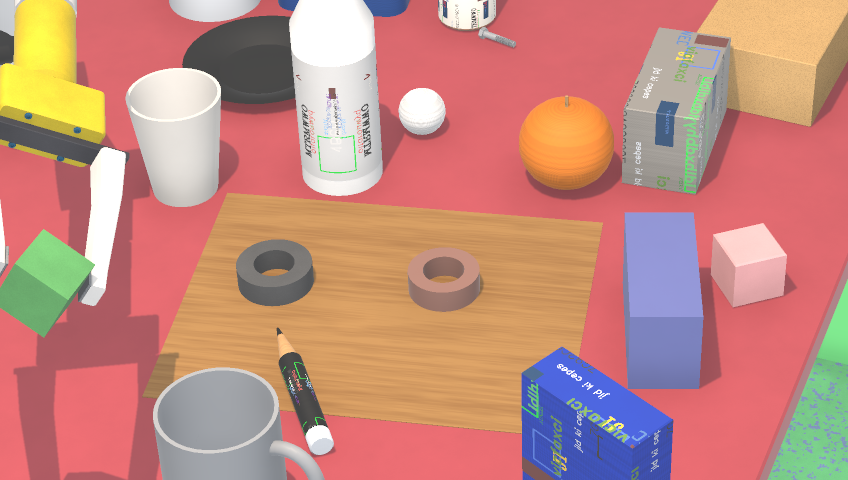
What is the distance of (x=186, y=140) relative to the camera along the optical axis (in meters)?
1.661

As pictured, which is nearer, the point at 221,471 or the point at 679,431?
the point at 221,471

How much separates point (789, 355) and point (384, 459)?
0.314m

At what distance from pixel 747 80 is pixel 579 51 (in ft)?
0.570

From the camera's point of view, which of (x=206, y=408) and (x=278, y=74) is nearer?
(x=206, y=408)

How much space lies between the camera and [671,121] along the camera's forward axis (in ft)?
5.449

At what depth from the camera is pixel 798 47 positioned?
5.741ft

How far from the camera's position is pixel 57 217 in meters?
1.706

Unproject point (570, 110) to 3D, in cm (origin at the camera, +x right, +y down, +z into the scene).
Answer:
(11.7, -10.4, 167.4)

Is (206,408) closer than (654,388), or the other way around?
(206,408)

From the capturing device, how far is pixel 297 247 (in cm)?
163.1

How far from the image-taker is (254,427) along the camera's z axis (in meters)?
1.426

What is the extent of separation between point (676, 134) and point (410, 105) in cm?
23.2

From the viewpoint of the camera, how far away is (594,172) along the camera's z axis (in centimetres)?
167.9

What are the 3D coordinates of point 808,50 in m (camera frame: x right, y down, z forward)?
(0.322, -0.159, 1.746)

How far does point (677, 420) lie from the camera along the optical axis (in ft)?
4.888

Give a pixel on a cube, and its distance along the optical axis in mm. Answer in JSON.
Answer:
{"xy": [748, 265], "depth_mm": 1562}

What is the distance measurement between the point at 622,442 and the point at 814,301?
0.405 metres
